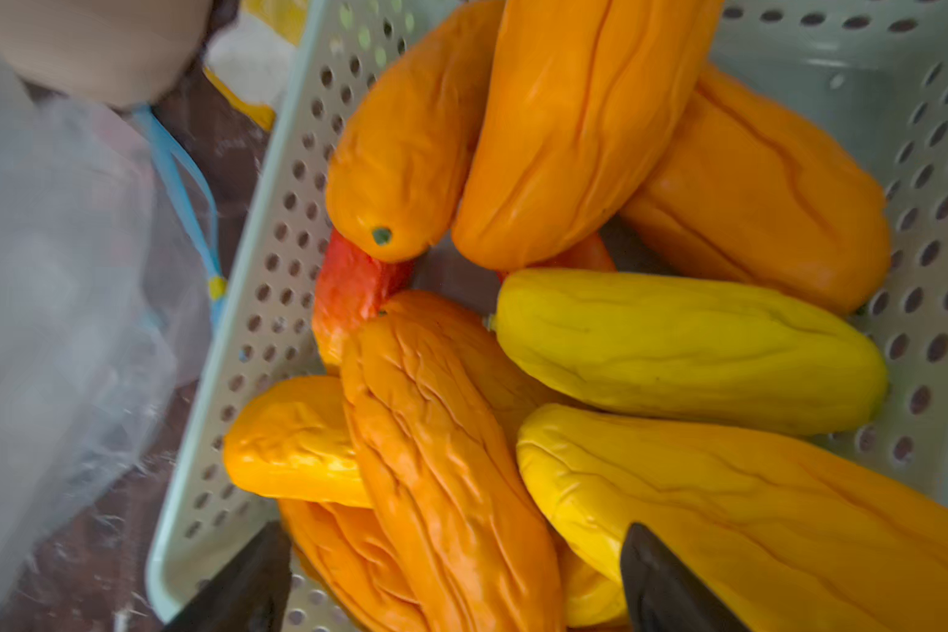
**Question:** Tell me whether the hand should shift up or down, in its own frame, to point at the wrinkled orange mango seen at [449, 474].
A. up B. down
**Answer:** B

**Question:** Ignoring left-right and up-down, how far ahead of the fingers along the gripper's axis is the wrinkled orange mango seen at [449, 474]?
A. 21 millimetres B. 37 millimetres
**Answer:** B

